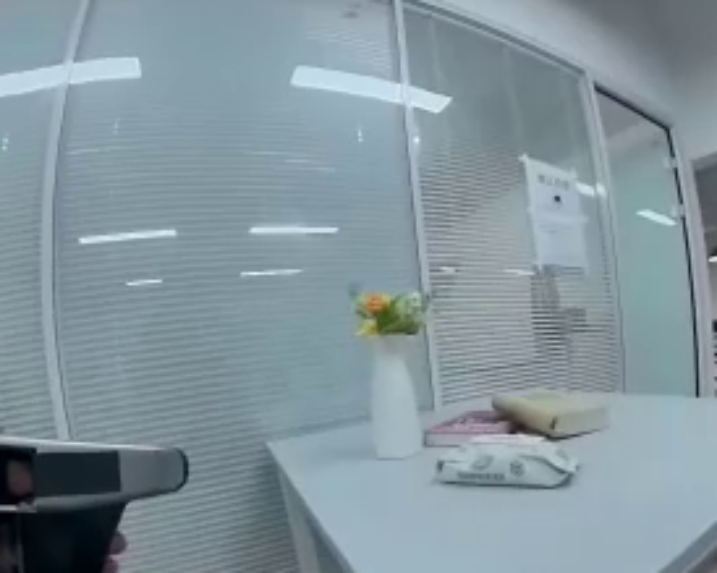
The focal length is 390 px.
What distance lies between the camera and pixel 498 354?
1.390m

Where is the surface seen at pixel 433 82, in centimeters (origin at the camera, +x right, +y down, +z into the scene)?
(26.2, -81.4, 154.0)

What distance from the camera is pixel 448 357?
131.4 centimetres

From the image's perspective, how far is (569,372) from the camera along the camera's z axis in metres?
1.504

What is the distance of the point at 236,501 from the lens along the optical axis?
3.293ft

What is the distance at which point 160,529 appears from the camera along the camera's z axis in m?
0.923

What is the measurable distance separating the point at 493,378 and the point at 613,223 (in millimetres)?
1103

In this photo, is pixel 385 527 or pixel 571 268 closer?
pixel 385 527

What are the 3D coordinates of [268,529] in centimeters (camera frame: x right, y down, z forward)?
(-29.0, 67.9, 100.6)

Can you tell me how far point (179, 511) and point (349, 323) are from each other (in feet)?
2.399

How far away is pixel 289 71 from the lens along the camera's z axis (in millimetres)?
1339

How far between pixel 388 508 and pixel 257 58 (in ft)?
4.592

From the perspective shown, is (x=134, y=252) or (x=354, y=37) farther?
(x=354, y=37)

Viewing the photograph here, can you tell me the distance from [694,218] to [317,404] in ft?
8.931

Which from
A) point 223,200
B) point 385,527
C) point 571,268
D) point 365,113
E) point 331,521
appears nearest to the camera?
point 385,527

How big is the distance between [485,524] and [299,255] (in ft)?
3.221

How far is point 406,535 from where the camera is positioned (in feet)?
1.208

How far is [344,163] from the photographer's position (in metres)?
1.336

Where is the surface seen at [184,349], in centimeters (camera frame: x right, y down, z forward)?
(-47.5, 15.2, 106.2)

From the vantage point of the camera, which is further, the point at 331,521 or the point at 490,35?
the point at 490,35

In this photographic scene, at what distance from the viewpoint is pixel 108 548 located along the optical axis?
0.560 feet

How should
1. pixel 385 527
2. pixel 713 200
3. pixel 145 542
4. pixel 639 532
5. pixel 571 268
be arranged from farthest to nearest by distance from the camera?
1. pixel 713 200
2. pixel 571 268
3. pixel 145 542
4. pixel 385 527
5. pixel 639 532

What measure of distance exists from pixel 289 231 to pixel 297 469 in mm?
727
